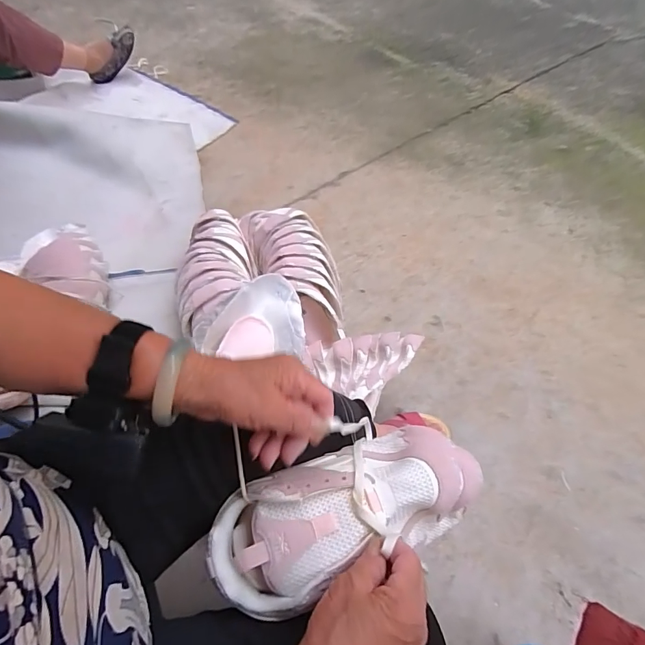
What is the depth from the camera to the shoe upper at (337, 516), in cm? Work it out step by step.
Edges: (216, 585), (464, 448)
Actual size across the line of sight ~ 26.0 cm
Apparent size = sqrt((464 - 216)**2 + (585 - 448)**2) = 283 px
Focal length ~ 410 px
Depth = focal length * actual size / apparent size = 410 * 26.0 / 283 = 37.7 cm
